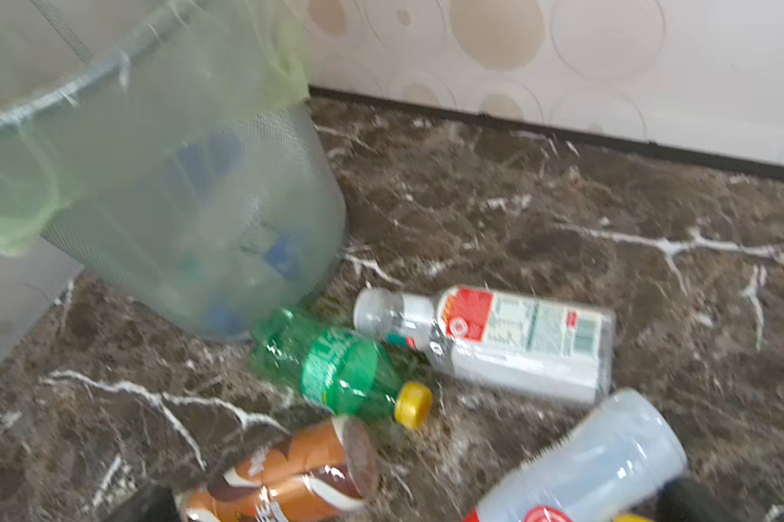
> Which way is the bottle at pixel (613, 462), left or right of the gripper jaws? Tell me briefly.
Right, that's it.
> What's the along-axis gap between the gripper tips and the bottle at pixel (613, 462)? I need it in cm. No need to be exact. Tell me briefly.
15 cm from the fingertips.
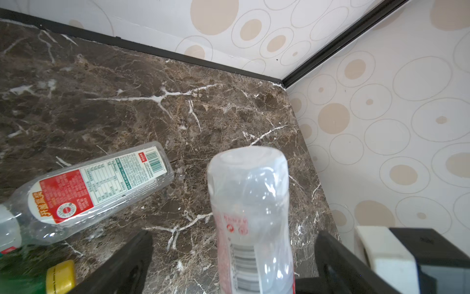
> Which way is the bottle at pixel (67, 199), left or right of the gripper jaws? Tell me briefly.
Left, that's it.
> What's the along-axis gap between the gripper tips and the bottle at pixel (67, 199)? I need it in cm. No need to be exact. Tell me briefly.
6 cm from the fingertips.
